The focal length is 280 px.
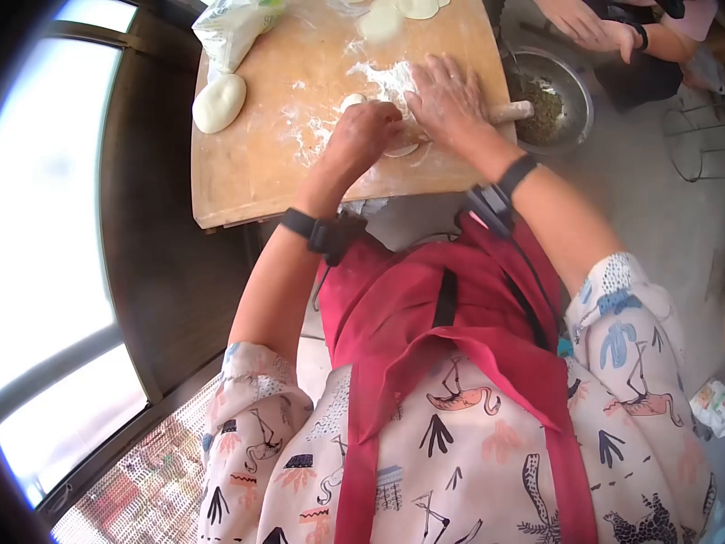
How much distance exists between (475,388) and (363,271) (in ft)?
1.088

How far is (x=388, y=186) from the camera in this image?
1.290 feet

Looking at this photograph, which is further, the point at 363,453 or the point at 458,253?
the point at 458,253

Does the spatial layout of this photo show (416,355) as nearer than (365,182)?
Yes

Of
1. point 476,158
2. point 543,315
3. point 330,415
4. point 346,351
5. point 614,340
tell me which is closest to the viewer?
point 614,340

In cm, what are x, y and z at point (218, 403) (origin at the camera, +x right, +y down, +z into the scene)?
(-13.0, 11.3, 20.3)

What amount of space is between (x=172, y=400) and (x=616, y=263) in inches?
36.05

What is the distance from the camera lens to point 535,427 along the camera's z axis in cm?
14.2

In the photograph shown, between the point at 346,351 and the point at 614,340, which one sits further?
the point at 346,351

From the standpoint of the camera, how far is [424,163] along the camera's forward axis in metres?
0.371

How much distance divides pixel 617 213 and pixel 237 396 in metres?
2.061

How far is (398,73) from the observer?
352mm

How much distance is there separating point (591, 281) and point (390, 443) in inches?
8.37

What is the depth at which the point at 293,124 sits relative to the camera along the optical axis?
0.411m

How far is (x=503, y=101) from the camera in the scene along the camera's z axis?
31.5cm

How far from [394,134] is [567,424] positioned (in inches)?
14.88

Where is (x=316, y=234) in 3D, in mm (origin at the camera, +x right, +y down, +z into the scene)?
(-47, -38, 280)

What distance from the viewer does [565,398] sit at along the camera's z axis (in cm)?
16.0

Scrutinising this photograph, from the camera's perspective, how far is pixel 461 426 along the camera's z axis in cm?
16.9

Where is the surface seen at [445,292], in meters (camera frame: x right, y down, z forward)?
(0.112, 0.028, 0.365)

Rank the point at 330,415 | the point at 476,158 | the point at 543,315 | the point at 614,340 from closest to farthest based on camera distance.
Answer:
the point at 614,340, the point at 330,415, the point at 476,158, the point at 543,315

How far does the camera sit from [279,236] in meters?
0.281

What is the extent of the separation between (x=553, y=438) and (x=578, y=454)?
2.3 centimetres
